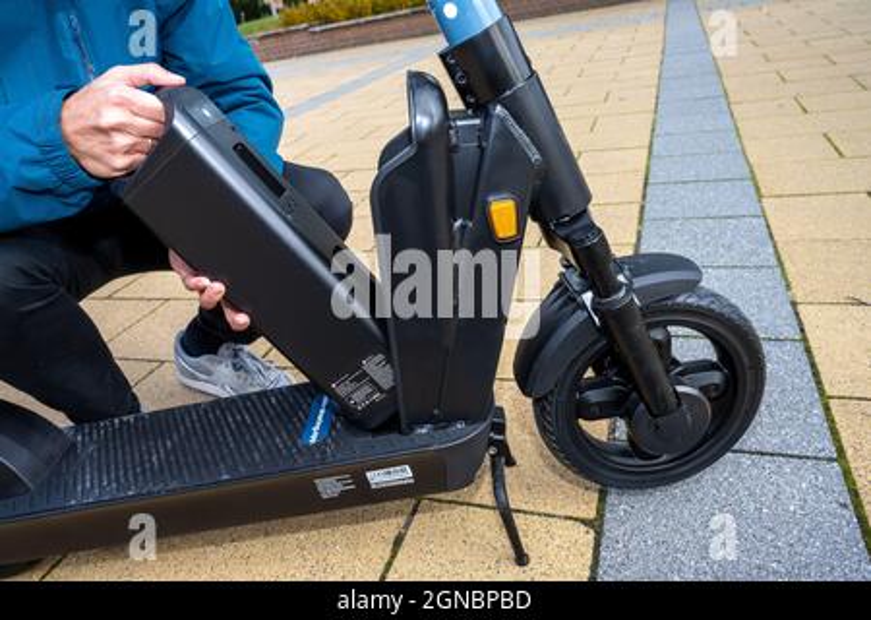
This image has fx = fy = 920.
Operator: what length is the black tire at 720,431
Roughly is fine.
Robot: 11 inches.
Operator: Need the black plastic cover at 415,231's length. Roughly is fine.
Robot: 14 inches.
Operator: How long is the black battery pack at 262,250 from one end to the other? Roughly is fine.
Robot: 17 inches.
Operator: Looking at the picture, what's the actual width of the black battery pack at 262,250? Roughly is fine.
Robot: 5 inches.
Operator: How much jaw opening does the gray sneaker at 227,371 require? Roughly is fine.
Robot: 3 inches.
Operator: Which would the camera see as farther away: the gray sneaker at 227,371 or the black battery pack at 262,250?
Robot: The gray sneaker.
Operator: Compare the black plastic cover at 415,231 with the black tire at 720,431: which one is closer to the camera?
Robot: The black plastic cover.
